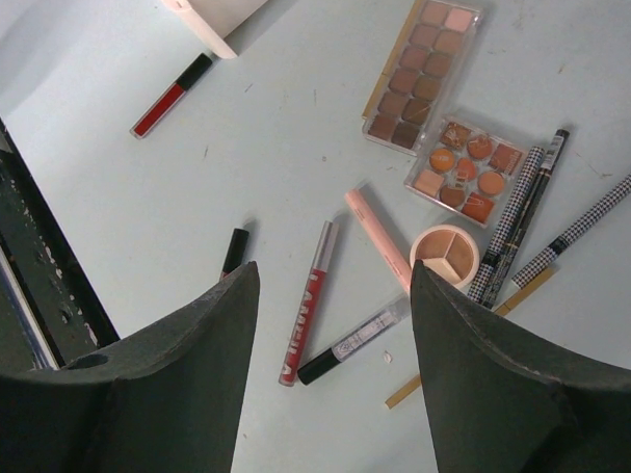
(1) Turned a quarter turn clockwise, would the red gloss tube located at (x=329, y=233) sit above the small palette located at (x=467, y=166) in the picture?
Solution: Yes
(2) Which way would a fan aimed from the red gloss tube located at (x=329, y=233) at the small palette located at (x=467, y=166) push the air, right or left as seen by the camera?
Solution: Right
